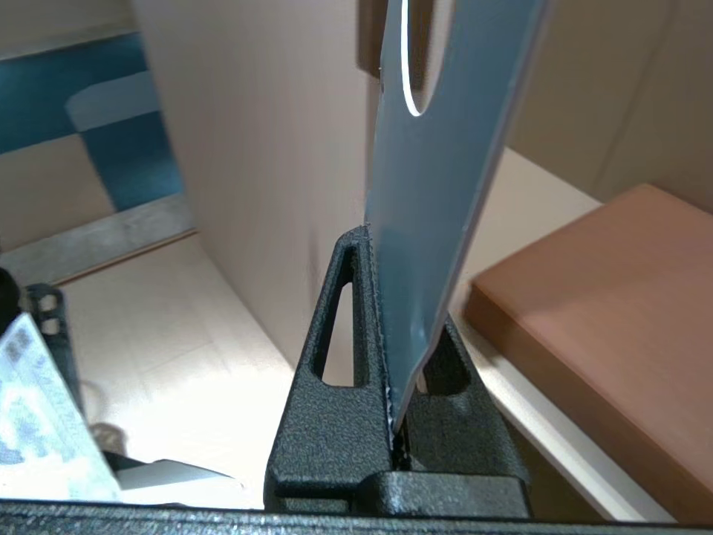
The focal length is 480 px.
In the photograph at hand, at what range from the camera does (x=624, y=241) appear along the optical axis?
735 millimetres

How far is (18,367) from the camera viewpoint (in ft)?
1.235

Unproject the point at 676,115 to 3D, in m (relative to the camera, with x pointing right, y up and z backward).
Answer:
(0.505, 0.241, -0.783)

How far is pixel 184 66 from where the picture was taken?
2.880 ft

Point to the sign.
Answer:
(436, 193)

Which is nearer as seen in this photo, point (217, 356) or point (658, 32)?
point (658, 32)

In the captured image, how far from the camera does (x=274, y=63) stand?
1.936 ft

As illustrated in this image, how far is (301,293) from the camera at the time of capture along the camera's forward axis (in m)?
0.884

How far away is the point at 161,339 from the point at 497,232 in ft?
2.909

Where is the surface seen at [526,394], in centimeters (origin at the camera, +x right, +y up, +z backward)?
(23.2, -17.5, -67.0)

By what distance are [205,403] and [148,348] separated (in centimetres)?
24.3

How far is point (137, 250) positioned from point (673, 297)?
4.335 feet

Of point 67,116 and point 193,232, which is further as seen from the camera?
point 67,116

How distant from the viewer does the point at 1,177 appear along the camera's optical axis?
1494mm

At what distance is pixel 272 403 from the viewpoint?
1107 millimetres

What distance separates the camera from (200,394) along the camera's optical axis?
112.6cm

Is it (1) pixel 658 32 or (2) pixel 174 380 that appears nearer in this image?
(1) pixel 658 32

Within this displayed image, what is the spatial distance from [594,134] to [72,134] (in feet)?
5.544
